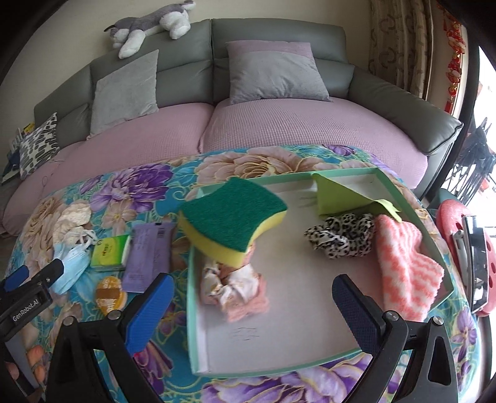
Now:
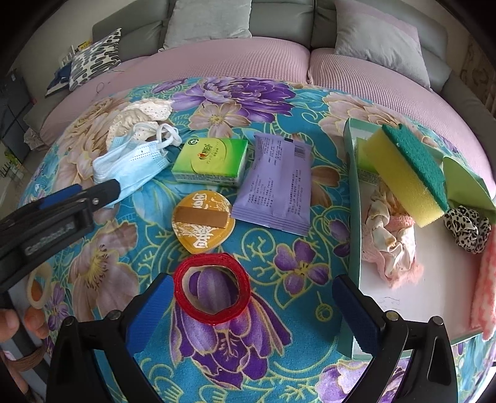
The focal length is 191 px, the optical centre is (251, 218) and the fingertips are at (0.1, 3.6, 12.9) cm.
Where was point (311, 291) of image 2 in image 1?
[177, 331]
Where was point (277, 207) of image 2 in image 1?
[145, 279]
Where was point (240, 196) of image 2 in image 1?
[125, 276]
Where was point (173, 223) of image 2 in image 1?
[96, 299]
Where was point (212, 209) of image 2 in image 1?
[112, 288]
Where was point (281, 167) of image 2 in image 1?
[147, 250]
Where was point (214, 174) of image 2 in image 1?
[111, 264]
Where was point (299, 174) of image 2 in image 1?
[159, 252]
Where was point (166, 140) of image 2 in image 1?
[86, 242]
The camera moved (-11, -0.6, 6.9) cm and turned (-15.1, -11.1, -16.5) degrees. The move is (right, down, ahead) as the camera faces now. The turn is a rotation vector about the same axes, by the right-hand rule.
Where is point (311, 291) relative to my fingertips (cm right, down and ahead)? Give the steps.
In image 1: (177, 331)
Lens distortion: too large to triangulate
Depth: about 13.0 cm
Right of the camera: about 4.5 cm
Down from the camera: about 5.4 cm
Offset = (right, down, depth) - fingertips = (4.5, 5.4, 13.0) - (0.1, 3.6, 12.9) = (4.4, 1.8, 0.1) cm
Between the fingers? maybe
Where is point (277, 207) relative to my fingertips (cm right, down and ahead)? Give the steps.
In image 1: (145, 279)
Lens distortion: too large to triangulate
Depth: about 14.8 cm
Right of the camera = (x - centre x) * depth / focal length = (277 - 251) * 14.8 / 191 = 2.0 cm
Down from the camera = (y - centre y) * depth / focal length = (207 - 218) * 14.8 / 191 = -0.9 cm
Offset = (right, down, depth) - fingertips = (2.0, -0.9, 14.8) - (0.1, 3.6, 12.9) = (1.9, -4.5, 1.9) cm
Between the fingers? no
